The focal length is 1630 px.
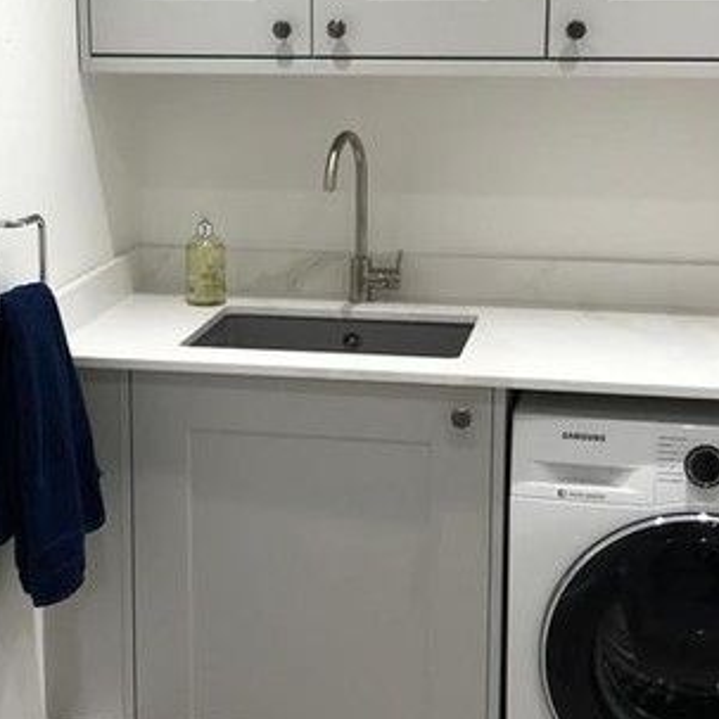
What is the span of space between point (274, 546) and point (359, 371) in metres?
0.37

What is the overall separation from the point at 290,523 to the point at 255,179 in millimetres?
859

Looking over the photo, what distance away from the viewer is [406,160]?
334 cm

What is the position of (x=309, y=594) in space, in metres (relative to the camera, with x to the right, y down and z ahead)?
(-0.09, 0.41, 2.89)

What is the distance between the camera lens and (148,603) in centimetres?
295

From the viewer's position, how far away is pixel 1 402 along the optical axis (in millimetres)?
2604

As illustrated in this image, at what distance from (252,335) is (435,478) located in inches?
26.1

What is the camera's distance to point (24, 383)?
8.39 ft

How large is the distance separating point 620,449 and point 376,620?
0.53 meters

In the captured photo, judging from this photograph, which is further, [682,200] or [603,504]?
[682,200]

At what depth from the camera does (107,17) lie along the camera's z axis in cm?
307

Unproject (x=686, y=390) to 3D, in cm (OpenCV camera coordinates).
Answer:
(53, 5, 269)

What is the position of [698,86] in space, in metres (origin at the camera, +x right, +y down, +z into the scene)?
(0.66, -0.53, 3.20)

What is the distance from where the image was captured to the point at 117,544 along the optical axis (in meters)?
2.93

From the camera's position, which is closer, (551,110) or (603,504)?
(603,504)

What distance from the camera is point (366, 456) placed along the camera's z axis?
281cm

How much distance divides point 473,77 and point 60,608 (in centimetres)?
128

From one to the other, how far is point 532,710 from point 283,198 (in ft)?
3.90

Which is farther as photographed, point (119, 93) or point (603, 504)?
point (119, 93)

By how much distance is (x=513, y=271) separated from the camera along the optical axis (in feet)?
11.0

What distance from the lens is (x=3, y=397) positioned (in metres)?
2.60
